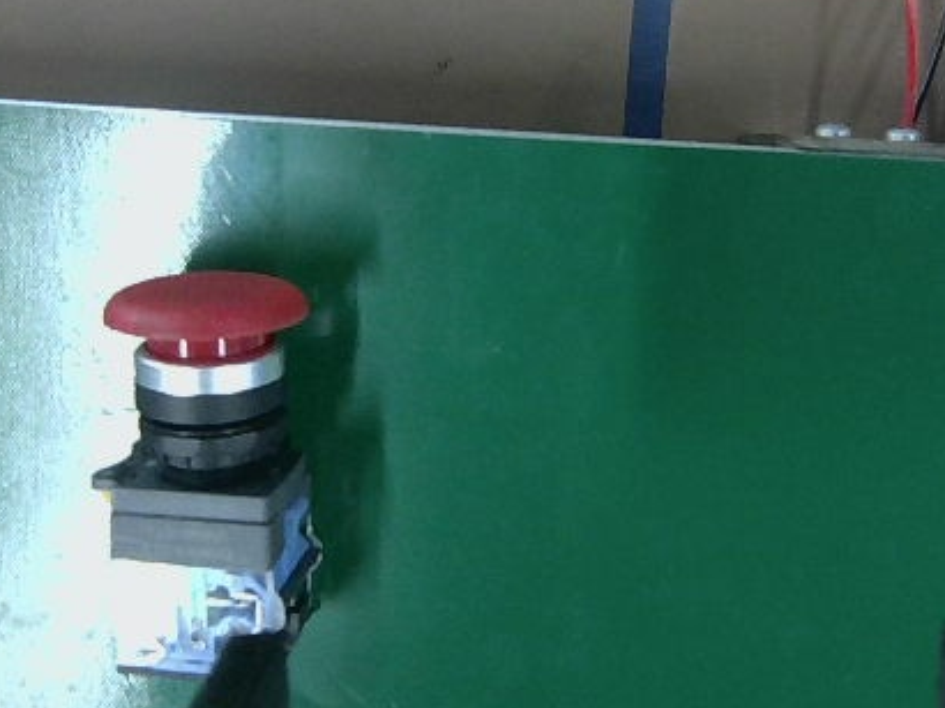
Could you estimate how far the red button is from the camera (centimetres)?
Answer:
~20.1 cm
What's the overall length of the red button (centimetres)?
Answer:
~3.7 cm
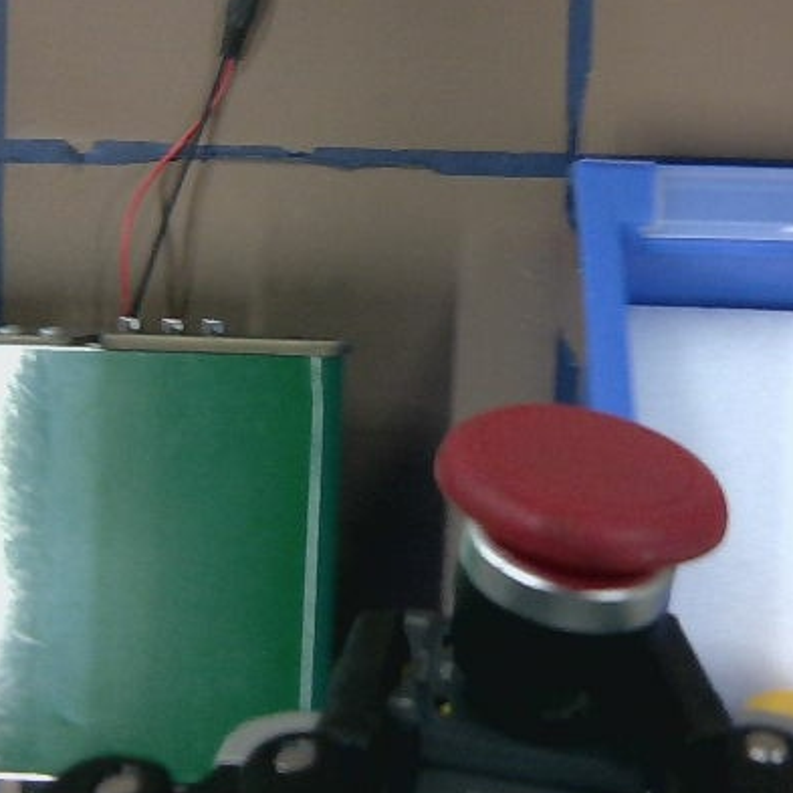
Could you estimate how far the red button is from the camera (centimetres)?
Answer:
~13.2 cm
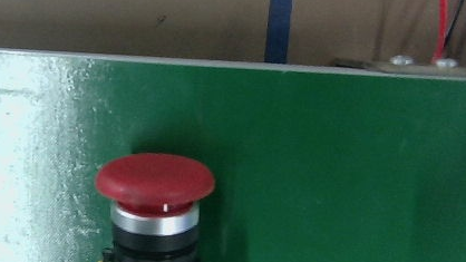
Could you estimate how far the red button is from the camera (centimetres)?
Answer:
~16.6 cm
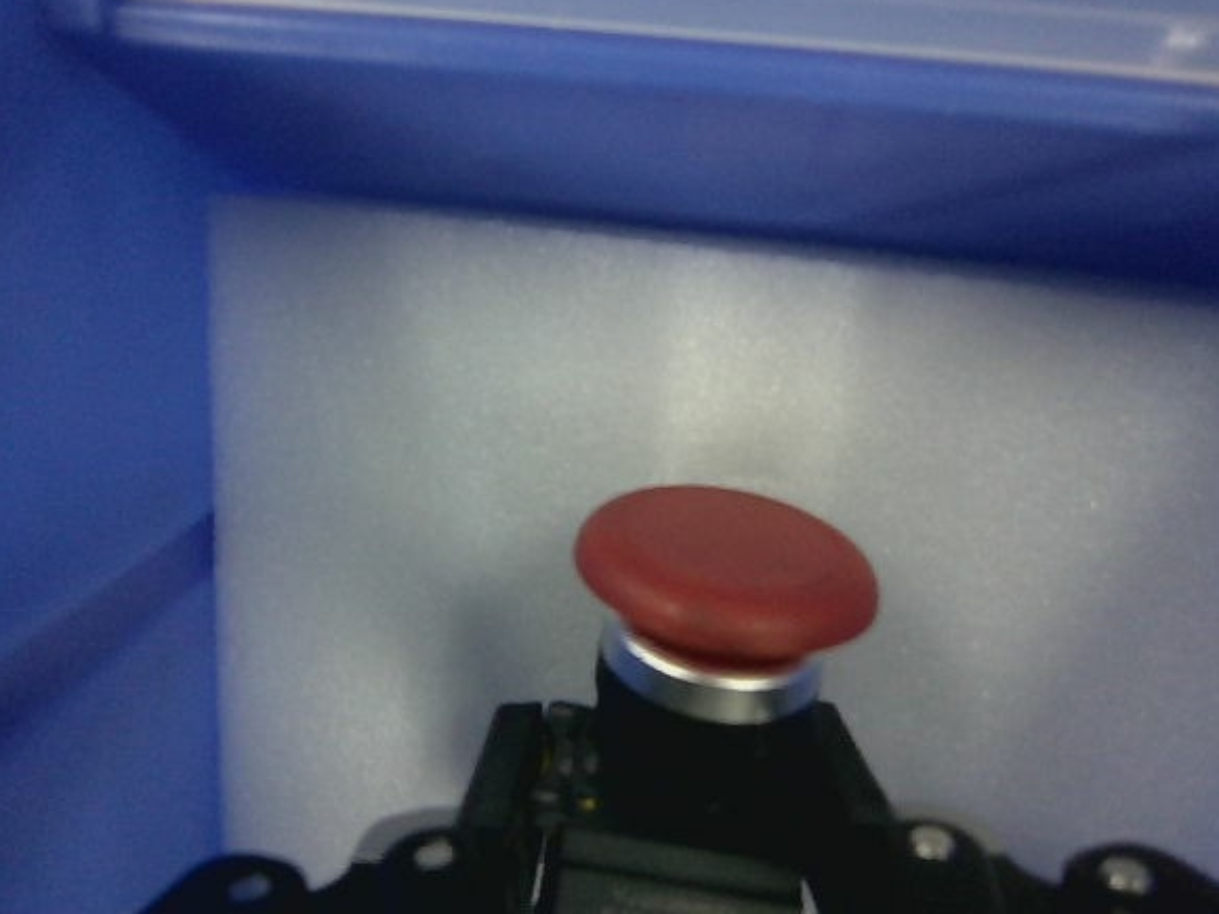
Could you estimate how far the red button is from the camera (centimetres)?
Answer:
~13.2 cm
